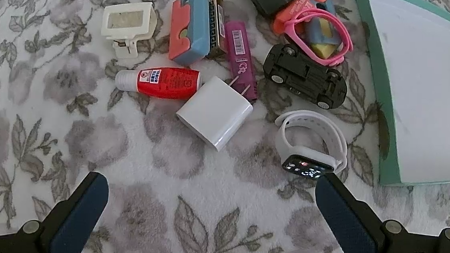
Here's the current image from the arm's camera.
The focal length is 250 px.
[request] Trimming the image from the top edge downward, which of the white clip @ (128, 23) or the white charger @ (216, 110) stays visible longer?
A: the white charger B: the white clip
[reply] A
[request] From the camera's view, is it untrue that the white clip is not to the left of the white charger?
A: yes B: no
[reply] A
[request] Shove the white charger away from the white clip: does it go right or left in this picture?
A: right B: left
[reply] A
